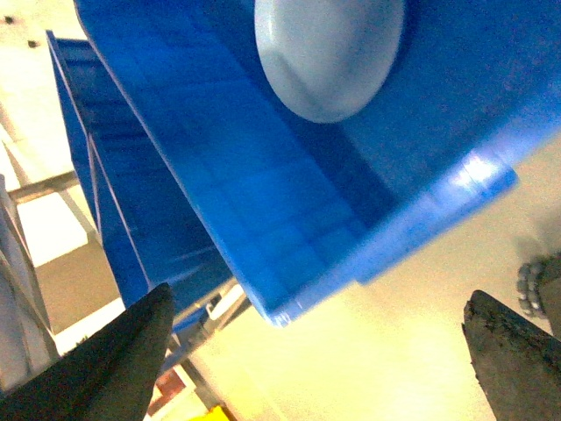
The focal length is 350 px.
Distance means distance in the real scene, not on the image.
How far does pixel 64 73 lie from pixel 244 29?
0.47 metres

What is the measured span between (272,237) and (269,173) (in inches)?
3.23

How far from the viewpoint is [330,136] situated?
1.263 feet

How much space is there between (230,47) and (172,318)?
457 millimetres

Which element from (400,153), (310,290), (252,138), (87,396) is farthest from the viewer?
(252,138)

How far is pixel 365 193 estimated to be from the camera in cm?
36.9

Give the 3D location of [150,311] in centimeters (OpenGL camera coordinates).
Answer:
(-3.2, -2.2, -8.3)

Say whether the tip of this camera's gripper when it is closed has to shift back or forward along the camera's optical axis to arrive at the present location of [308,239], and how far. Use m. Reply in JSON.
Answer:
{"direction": "forward", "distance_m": 0.247}

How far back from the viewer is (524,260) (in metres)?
0.76

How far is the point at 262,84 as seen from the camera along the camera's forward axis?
45.1cm

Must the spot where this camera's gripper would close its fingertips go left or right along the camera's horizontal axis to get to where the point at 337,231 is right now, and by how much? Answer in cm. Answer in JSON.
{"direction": "right", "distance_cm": 4.4}

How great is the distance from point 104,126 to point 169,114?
0.44m

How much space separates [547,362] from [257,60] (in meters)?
0.45

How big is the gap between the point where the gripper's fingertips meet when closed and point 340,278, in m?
0.14

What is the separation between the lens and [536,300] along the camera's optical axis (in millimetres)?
699

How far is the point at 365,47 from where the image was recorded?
32.3 centimetres

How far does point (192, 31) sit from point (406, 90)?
12.13 inches

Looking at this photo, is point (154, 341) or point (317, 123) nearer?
point (154, 341)

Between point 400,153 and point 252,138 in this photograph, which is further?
point 252,138

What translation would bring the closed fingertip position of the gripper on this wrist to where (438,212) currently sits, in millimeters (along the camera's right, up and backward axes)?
(64, 26, -68)

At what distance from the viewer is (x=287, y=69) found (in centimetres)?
40.1

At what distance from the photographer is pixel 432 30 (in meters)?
0.28

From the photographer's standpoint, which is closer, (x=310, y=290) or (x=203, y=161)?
(x=310, y=290)

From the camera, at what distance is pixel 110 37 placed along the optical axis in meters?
0.42

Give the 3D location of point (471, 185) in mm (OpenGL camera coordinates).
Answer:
(81, 15, -153)

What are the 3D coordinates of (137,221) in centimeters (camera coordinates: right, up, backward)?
(-25.4, -0.4, -60.0)

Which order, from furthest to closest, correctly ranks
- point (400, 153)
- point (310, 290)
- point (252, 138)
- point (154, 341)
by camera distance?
point (252, 138)
point (400, 153)
point (310, 290)
point (154, 341)
